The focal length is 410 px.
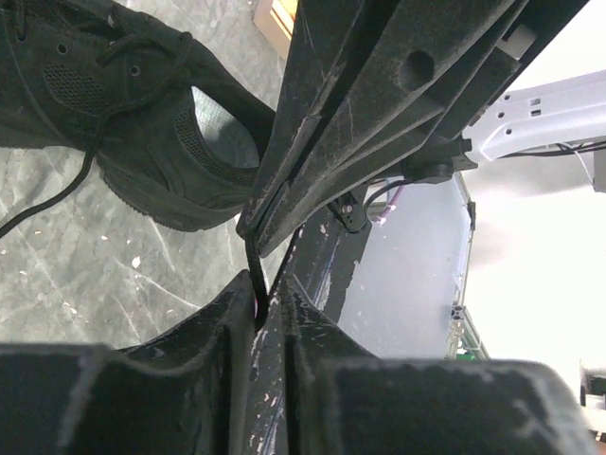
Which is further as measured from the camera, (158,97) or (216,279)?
(216,279)

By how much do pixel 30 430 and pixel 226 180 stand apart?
0.215 metres

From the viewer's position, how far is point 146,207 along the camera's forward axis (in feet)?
0.898

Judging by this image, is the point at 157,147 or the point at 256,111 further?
the point at 256,111

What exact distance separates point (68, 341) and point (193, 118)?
15.6 cm

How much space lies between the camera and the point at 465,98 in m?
0.136

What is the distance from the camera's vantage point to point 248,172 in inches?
9.68

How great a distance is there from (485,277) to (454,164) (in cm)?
121.3

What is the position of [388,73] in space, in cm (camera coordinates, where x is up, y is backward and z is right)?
(3.8, -10.1, 2.1)

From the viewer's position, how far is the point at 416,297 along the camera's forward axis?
69.2 centimetres

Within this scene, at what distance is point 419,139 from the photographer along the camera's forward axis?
0.156 meters

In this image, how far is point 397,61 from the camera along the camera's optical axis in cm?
9.9

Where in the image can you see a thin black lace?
(256,266)

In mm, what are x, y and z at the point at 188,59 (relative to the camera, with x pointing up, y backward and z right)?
(83, -198, -56)

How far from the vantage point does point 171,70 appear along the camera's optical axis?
0.625ft

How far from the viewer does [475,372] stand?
1.34 inches
